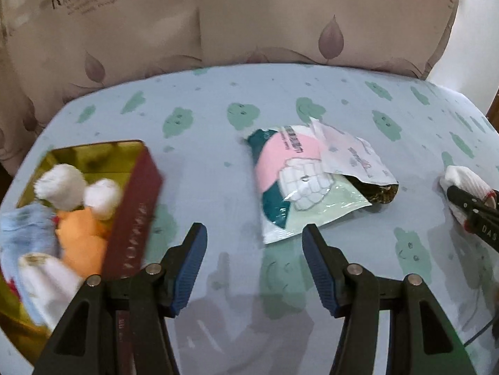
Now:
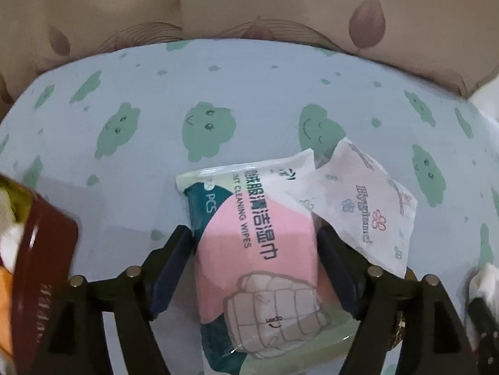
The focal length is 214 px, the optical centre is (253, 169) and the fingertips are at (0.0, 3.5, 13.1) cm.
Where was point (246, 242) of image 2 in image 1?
[286, 147]
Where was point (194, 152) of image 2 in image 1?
[238, 125]
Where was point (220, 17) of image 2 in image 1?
[230, 50]
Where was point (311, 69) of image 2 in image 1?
[297, 77]
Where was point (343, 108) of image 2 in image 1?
[322, 97]
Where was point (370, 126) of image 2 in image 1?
[341, 104]
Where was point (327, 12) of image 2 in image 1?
[302, 37]
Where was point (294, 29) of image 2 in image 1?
[282, 53]
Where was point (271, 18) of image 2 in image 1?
[265, 46]
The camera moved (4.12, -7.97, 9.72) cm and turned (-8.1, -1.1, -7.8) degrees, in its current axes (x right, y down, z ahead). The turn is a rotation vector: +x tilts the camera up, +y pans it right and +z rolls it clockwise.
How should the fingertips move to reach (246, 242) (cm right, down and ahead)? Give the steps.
Match in image 1: (286, 147)
Lens distortion: small
Corrected for the turn = (286, 147) rotated by (8.1, 1.1, 7.8) degrees = (296, 121)
Parallax in y = 121 - 242 = -121 px
Pixels from centre = 121 - 169 = -48 px
Depth = (focal length * move down - pixels from centre * move ahead) / parallax = (214 * (-7.97) - (-48) * 9.72) / (-121) = (-1705.58 - (-466.56)) / (-121) = -1239.02 / (-121) = 10.2 cm
Right of the camera = (x - centre x) * depth / focal length = (246 - 253) * 10.2 / 214 = -0.3 cm
Down from the camera = (y - centre y) * depth / focal length = (242 - 169) * 10.2 / 214 = 3.5 cm
From the fingertips = (right, down, depth) - fingertips = (-0.3, 3.5, 10.2) - (0.0, 3.5, 13.1) = (-0.3, 0.0, -2.9) cm
If I closed now, would that point be between the fingertips? maybe
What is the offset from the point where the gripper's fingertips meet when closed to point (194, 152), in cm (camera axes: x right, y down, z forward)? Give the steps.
Match in image 1: (238, 125)
Lens distortion: small
Corrected for the turn = (238, 125) rotated by (8.1, 1.1, 7.8) degrees = (250, 91)
Parallax in y = 91 - 152 = -61 px
Pixels from centre = 91 - 169 = -78 px
Depth = (focal length * move down - pixels from centre * move ahead) / parallax = (214 * (-7.97) - (-78) * 9.72) / (-61) = (-1705.58 - (-758.16)) / (-61) = -947.42 / (-61) = 15.5 cm
Right of the camera: about -4.5 cm
Down from the camera: about -1.3 cm
From the fingertips = (right, down, depth) - fingertips = (-4.5, -1.3, 15.5) - (0.0, 3.5, 13.1) = (-4.5, -4.8, 2.4) cm
If I closed now, would that point be between the fingertips? no
